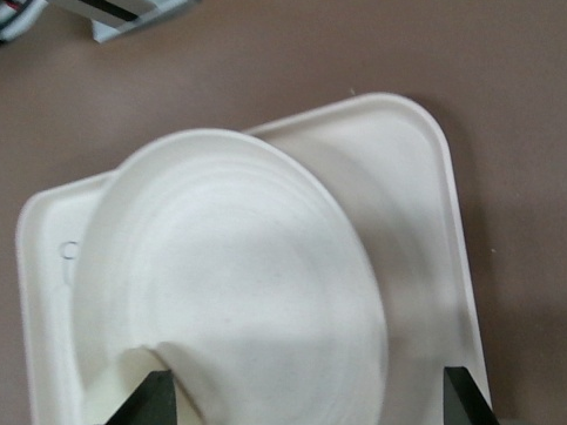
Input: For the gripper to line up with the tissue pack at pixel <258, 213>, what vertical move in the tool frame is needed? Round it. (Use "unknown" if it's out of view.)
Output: unknown
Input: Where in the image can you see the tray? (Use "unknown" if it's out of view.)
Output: <431, 197>
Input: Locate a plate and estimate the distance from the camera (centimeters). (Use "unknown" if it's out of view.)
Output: <242, 267>, 23 centimeters
